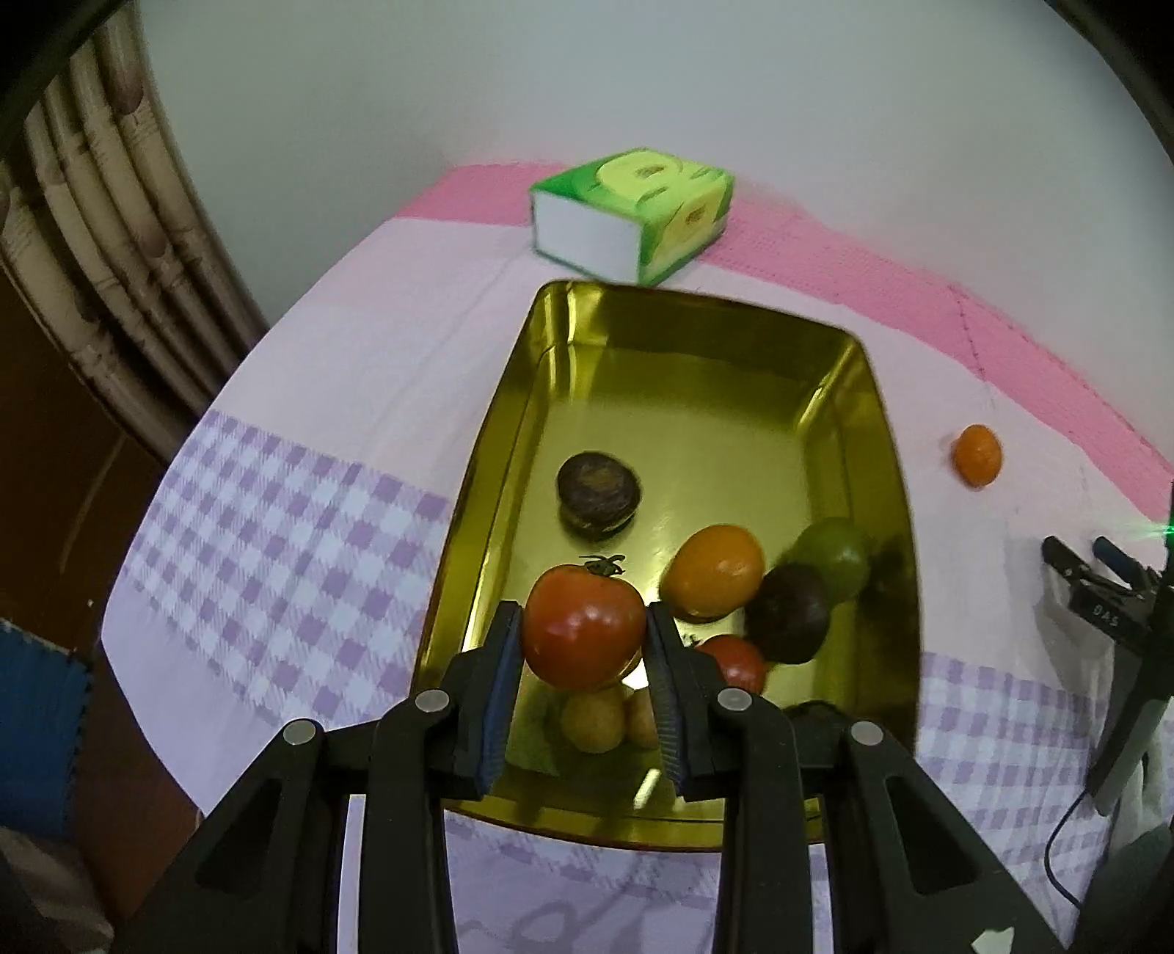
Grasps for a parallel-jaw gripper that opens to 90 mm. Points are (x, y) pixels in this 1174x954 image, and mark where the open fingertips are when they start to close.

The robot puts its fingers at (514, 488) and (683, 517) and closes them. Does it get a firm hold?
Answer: No

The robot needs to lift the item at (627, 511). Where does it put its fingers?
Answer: [[534, 498], [662, 506]]

